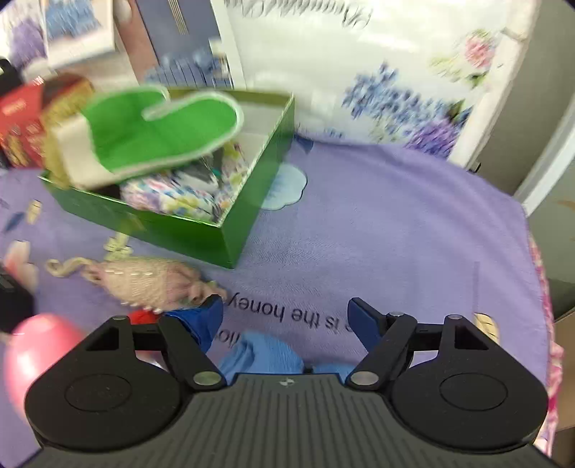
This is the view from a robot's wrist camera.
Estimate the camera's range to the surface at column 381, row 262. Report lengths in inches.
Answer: Somewhere near 9.8 inches.
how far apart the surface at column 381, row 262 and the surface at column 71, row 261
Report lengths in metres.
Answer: Estimated: 0.342 metres.
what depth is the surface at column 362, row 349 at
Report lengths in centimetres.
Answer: Maybe 20.6 centimetres.
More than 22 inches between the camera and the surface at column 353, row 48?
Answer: Nope.
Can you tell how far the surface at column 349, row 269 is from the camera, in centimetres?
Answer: The surface at column 349, row 269 sits about 24.6 centimetres away.
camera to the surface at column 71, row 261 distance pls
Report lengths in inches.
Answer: Roughly 9.2 inches from the viewpoint.
